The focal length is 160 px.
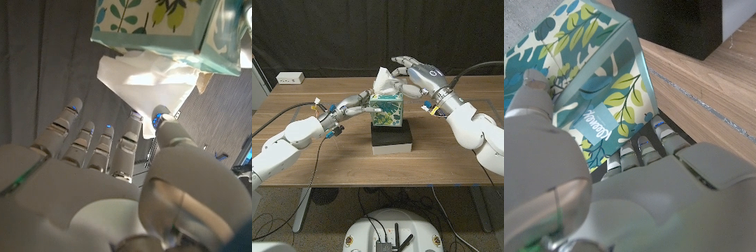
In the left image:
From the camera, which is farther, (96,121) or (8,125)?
(96,121)

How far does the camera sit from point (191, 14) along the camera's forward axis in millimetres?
89

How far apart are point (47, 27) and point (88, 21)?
15.1cm

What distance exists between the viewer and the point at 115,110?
32.13 inches

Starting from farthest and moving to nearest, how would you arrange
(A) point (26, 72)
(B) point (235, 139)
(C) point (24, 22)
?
1. (B) point (235, 139)
2. (A) point (26, 72)
3. (C) point (24, 22)

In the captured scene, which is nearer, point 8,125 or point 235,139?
point 8,125

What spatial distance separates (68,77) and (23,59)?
155 millimetres

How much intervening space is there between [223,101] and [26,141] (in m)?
1.92

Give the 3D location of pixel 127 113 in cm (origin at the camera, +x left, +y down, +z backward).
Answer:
(-0.6, -6.6, -88.1)

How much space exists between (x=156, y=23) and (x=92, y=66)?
1.936 feet

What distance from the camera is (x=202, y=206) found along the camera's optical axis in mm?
51

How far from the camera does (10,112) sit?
52.0cm

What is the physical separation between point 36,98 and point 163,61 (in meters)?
0.56

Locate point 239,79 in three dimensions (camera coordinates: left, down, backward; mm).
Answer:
(-1160, -435, -1695)

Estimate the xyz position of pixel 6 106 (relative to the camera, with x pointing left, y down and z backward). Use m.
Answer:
(0.399, -0.061, -0.505)

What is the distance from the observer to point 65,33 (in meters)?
0.54

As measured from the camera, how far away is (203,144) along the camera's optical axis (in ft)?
6.43

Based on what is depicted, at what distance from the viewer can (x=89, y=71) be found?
64.8 centimetres

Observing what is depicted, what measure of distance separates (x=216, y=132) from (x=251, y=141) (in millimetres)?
320

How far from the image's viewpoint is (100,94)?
72.3 centimetres

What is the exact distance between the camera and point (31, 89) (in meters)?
0.54

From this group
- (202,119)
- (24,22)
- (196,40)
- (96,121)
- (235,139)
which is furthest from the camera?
(202,119)

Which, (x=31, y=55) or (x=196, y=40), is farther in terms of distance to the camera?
(x=31, y=55)
